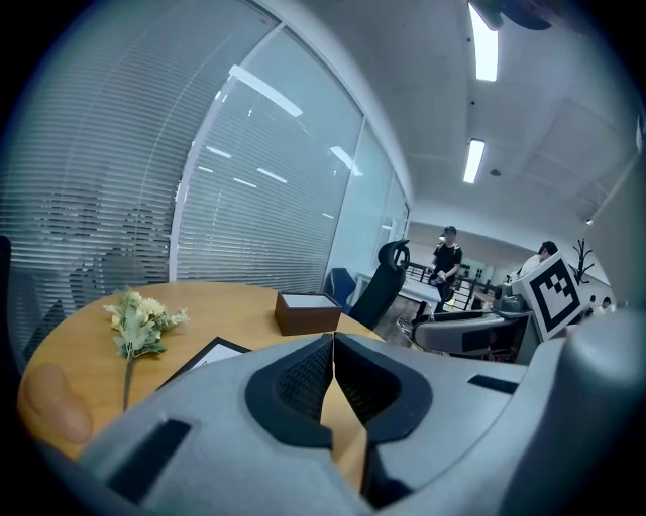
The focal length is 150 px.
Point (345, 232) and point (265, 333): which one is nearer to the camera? Point (265, 333).
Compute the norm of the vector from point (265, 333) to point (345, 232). 1204 millimetres.
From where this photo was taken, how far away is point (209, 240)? 605 millimetres.
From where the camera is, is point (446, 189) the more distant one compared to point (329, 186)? Yep.
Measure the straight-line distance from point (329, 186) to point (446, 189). 3619 millimetres.
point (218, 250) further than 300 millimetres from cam Yep.
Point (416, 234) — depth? 3683 millimetres.
